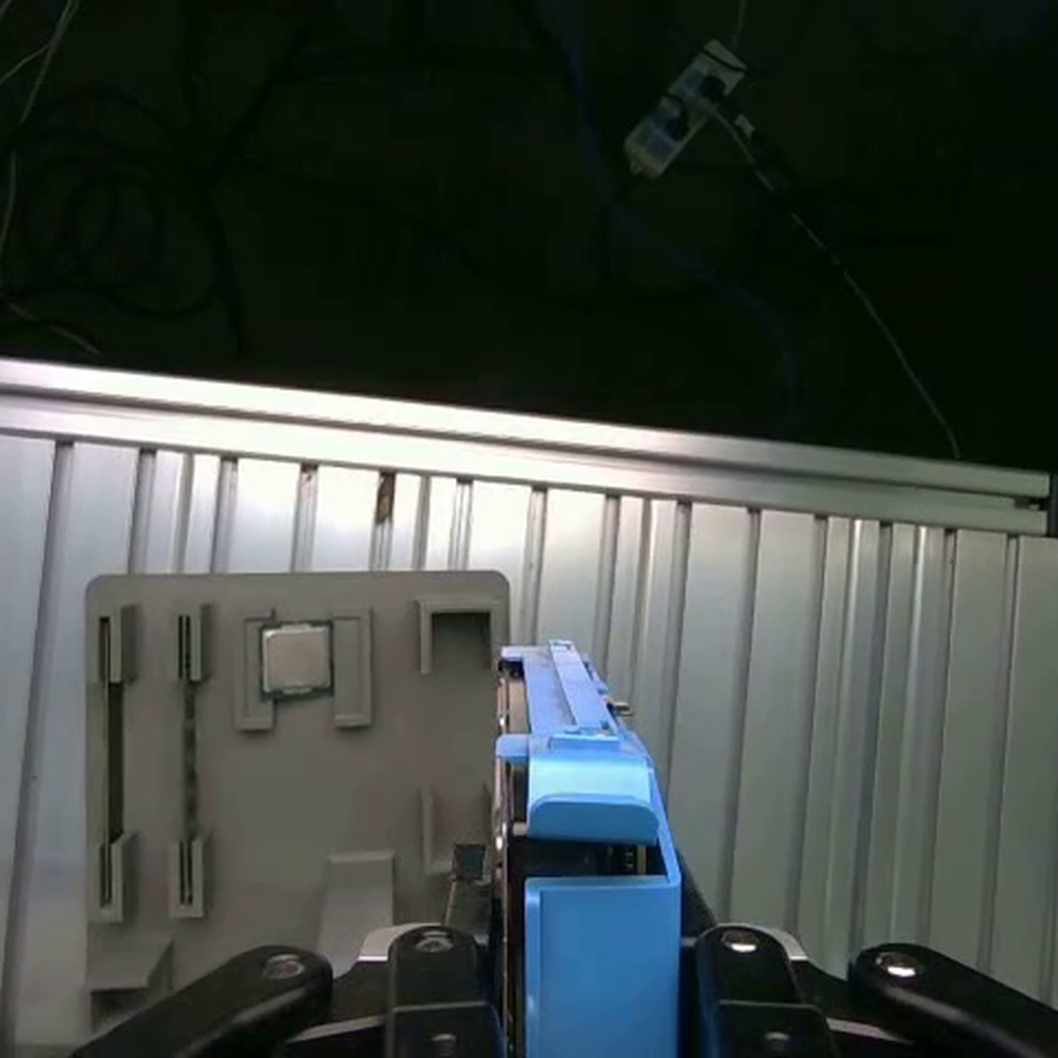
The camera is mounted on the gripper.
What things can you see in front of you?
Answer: A grey tray, a square chip, a blue and black part, a ribbed metal table, a power strip and cables
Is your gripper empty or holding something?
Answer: Your gripper is holding a blue and black object.
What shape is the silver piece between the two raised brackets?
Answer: Roughly square with rounded corners
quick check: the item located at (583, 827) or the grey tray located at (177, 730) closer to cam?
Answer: item located at (583, 827)
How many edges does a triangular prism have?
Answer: A triangular prism has nine edges.
